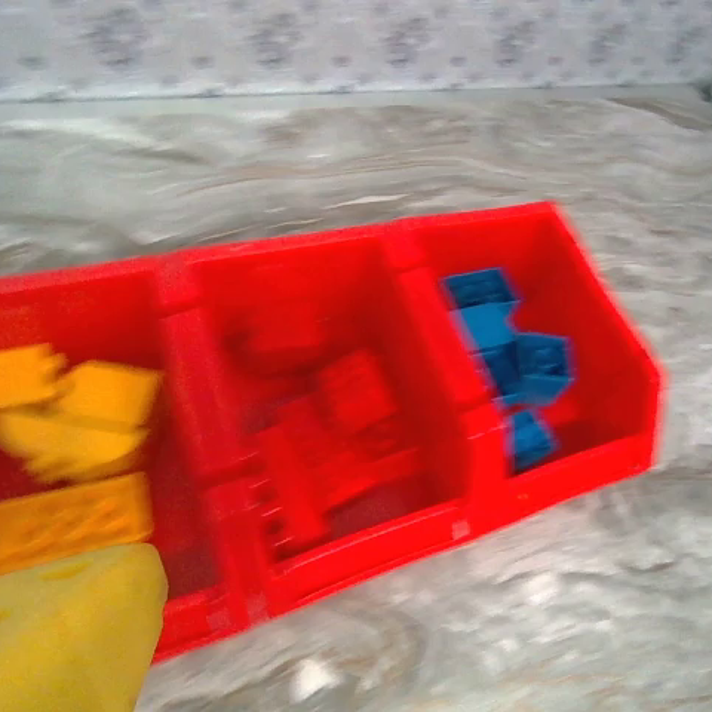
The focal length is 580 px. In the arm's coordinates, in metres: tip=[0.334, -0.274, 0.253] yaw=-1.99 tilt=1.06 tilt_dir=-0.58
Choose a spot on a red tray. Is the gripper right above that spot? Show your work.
Red tray: at (245, 555)
Where the gripper would land: (318, 686)
Gap right in the picture ~ -0.041 m
Gap up in the picture ~ 0.043 m
Picture right, in the arm's axes = (cos(yaw), sin(yaw)) = (cos(-1.99), sin(-1.99)) = (-0.407, -0.913)
Picture up, in the arm's axes = (-sin(yaw), cos(yaw)) = (0.913, -0.407)
Move = gap right * picture right + gap up * picture up = -0.041 * (-0.407, -0.913) + 0.043 * (0.913, -0.407) = (0.056, 0.020) m
New position = tip + move = (0.334, -0.274) + (0.056, 0.020) = (0.390, -0.254) m
Distance to move = sqrt(0.056**2 + 0.020**2) = 0.059 m
Lined up (within 0.02 m)? 0.059 >= 0.02, so no
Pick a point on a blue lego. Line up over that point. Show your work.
Blue lego: at (478, 288)
Where the gripper would land: (318, 686)
Gap right in the picture ~ 0.077 m
Gap up in the picture ~ 0.243 m
Picture right, in the arm's axes = (cos(yaw), sin(yaw)) = (cos(-1.99), sin(-1.99)) = (-0.407, -0.913)
Picture up, in the arm's axes = (-sin(yaw), cos(yaw)) = (0.913, -0.407)
Move = gap right * picture right + gap up * picture up = 0.077 * (-0.407, -0.913) + 0.243 * (0.913, -0.407) = (0.191, -0.169) m
New position = tip + move = (0.334, -0.274) + (0.191, -0.169) = (0.525, -0.443) m
Distance to move = sqrt(0.191**2 + (-0.169)**2) = 0.255 m
Lined up before moving (within 0.02 m)? 0.255 >= 0.02, so no
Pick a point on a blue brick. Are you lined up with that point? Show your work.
Blue brick: at (542, 352)
Where the gripper would land: (318, 686)
Gap right in the picture ~ 0.112 m
Gap up in the picture ~ 0.186 m
Picture right, in the arm's axes = (cos(yaw), sin(yaw)) = (cos(-1.99), sin(-1.99)) = (-0.407, -0.913)
Picture up, in the arm's axes = (-sin(yaw), cos(yaw)) = (0.913, -0.407)
Move = gap right * picture right + gap up * picture up = 0.112 * (-0.407, -0.913) + 0.186 * (0.913, -0.407) = (0.124, -0.178) m
New position = tip + move = (0.334, -0.274) + (0.124, -0.178) = (0.458, -0.452) m
Distance to move = sqrt(0.124**2 + (-0.178)**2) = 0.217 m
Lined up (within 0.02 m)? 0.217 >= 0.02, so no
